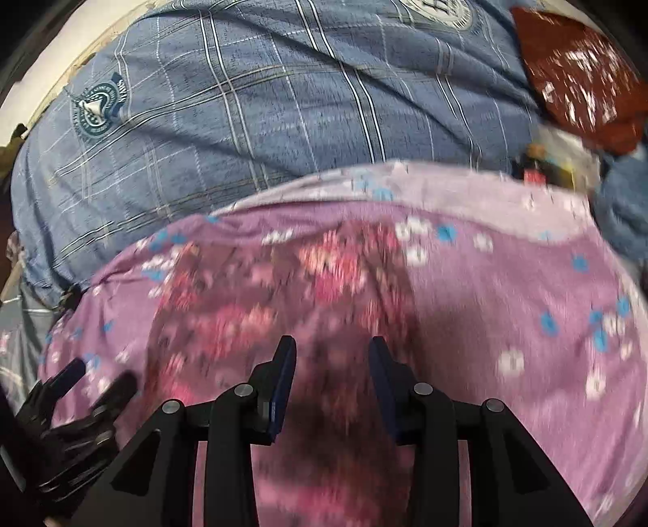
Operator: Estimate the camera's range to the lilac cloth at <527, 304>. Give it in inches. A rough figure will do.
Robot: 6
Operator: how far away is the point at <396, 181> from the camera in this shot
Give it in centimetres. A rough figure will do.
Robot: 26
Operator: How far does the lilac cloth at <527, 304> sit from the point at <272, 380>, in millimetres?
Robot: 205
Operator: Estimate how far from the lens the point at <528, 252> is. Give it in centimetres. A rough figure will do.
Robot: 19
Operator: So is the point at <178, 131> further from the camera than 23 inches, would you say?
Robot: No
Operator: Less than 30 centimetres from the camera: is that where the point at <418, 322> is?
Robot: Yes
